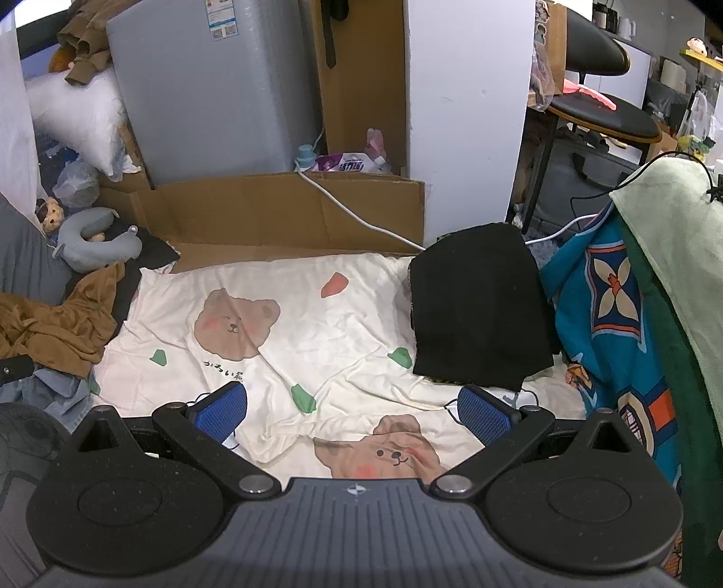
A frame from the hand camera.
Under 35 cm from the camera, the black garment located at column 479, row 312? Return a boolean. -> False
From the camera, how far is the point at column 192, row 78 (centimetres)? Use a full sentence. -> In this image, the depth of the point at column 192, row 78 is roughly 59.6 cm.
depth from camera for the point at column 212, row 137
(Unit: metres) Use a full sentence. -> The estimated depth of the point at column 212, row 137 from the camera is 0.724 m.
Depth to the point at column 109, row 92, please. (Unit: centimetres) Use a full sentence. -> The depth of the point at column 109, row 92 is 59.3 cm.
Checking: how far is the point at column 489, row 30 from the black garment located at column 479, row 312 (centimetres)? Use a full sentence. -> The direct distance between the point at column 489, row 30 and the black garment located at column 479, row 312 works out to 53.2 cm.
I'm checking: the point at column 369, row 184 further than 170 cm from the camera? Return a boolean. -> False
